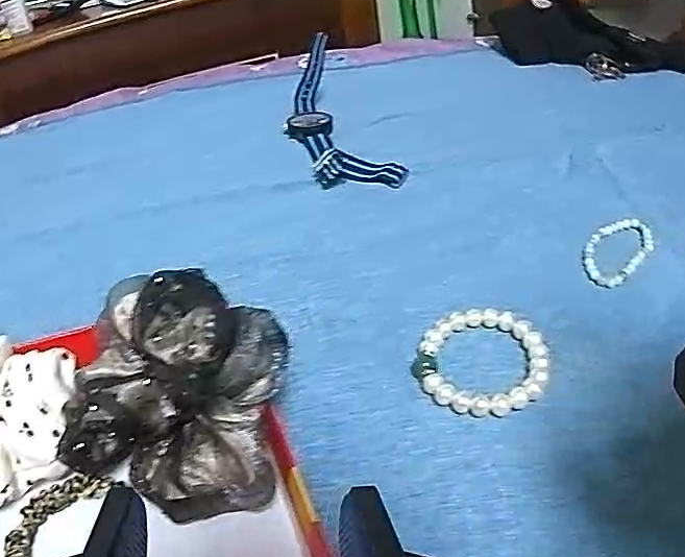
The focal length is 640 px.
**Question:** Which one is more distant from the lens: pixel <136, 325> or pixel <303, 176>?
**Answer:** Pixel <303, 176> is more distant.

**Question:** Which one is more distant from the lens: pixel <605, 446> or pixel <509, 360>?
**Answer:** Pixel <509, 360> is more distant.

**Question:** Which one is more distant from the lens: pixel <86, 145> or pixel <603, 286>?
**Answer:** Pixel <86, 145> is more distant.

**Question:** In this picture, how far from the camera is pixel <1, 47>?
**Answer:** That's 740 millimeters.

